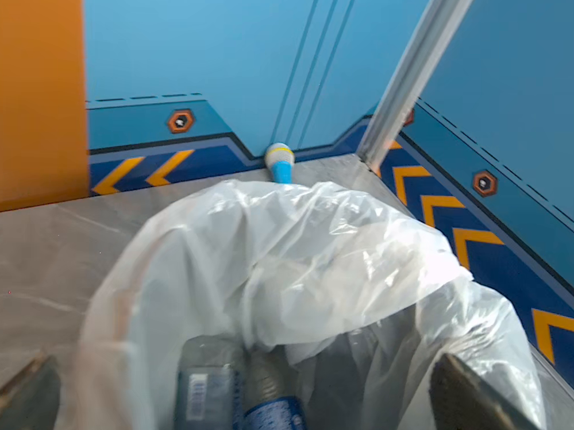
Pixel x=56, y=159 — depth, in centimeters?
The camera is separated from pixel x=56, y=159 by 49.3 cm.
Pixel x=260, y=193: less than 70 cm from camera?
yes
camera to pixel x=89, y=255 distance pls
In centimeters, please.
Looking through the camera, pixel x=89, y=255 is about 50.0 cm away.
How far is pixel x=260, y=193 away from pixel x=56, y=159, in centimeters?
As the crow flies, pixel x=260, y=193 to pixel x=56, y=159 is 36.4 cm.
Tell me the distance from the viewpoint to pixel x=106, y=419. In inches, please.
Pixel x=106, y=419 has a depth from the camera of 6.7 in.
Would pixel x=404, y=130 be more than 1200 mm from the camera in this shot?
no
